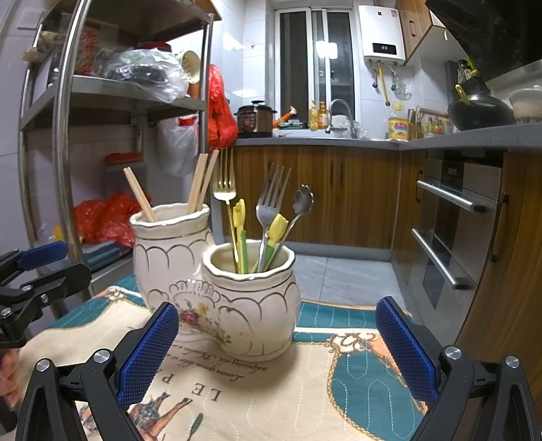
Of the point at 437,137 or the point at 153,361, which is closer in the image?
the point at 153,361

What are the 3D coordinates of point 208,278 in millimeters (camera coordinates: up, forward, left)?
(-48, 197, 53)

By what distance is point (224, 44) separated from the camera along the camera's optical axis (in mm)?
1521

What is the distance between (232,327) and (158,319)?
0.104 meters

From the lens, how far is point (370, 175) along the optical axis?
1.404 m

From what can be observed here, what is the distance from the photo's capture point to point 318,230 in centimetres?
159.1

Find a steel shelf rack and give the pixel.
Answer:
[66,138]

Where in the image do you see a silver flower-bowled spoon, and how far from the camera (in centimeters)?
(303,202), 23.2 centimeters

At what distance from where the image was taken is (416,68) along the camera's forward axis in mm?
1427

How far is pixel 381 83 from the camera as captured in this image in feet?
5.437

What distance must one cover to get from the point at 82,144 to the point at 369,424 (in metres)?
1.002

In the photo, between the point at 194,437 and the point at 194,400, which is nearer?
the point at 194,437

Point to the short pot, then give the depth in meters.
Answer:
[252,290], 0.182 meters

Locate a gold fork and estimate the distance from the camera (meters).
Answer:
[225,186], 0.268 meters

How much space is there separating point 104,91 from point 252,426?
0.608m

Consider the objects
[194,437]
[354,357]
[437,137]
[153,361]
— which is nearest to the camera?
[153,361]

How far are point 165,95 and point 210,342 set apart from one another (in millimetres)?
611

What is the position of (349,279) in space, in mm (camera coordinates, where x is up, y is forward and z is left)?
(-336, 1337, -451)

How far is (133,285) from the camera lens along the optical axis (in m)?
0.326

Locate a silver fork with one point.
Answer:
(272, 198)

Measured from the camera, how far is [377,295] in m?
1.151

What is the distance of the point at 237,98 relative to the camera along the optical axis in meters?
1.852
